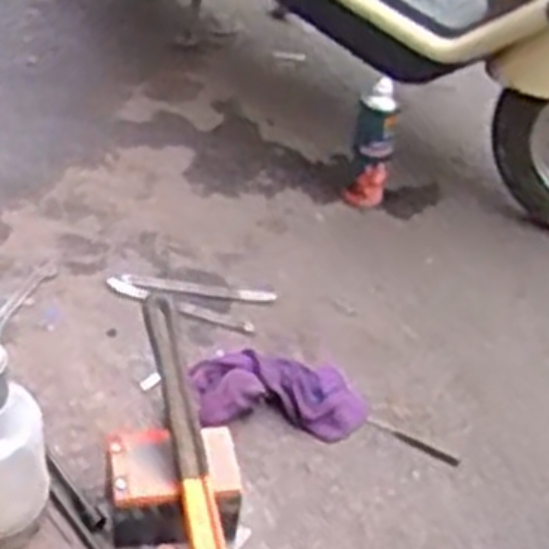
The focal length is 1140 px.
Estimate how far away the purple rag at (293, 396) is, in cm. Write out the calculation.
Opposite edges: (191, 383), (367, 408)
True size ≈ 24.2 cm
Apparent size = √((367 − 191)² + (408 − 383)²) = 178 px
Depth = focal length × true size / apparent size = 1140 × 24.2 / 178 = 155.0 cm
